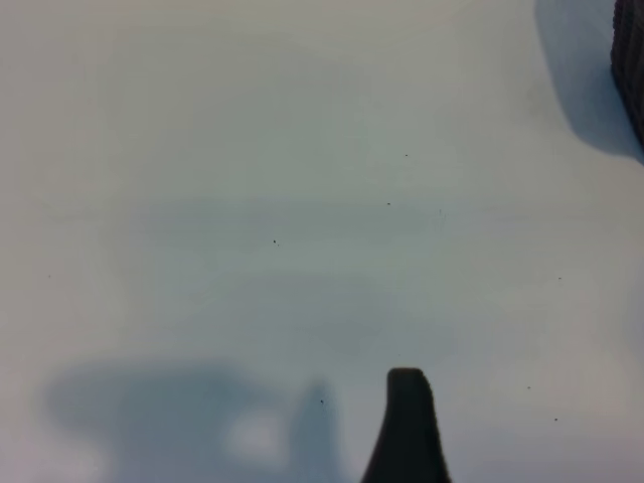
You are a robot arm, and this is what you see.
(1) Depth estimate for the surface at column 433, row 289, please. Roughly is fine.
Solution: 31 centimetres
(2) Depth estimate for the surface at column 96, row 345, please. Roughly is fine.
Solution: 29 centimetres
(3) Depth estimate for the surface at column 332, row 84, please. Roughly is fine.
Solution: 40 centimetres
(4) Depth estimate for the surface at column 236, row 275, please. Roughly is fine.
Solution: 31 centimetres
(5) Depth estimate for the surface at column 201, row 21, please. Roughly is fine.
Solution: 43 centimetres
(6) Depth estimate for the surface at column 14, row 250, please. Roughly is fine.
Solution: 31 centimetres
